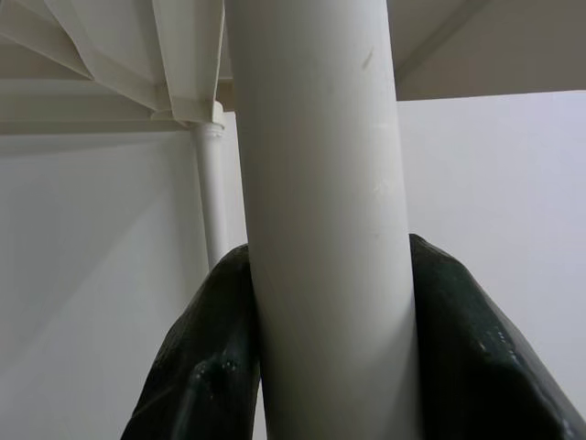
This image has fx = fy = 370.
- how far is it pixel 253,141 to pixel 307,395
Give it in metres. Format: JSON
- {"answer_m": 0.049}
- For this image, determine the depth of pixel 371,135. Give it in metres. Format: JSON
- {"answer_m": 0.066}
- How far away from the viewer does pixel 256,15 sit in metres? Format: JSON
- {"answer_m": 0.065}
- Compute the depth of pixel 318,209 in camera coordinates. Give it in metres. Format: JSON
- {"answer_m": 0.065}
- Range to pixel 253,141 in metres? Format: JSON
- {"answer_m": 0.070}
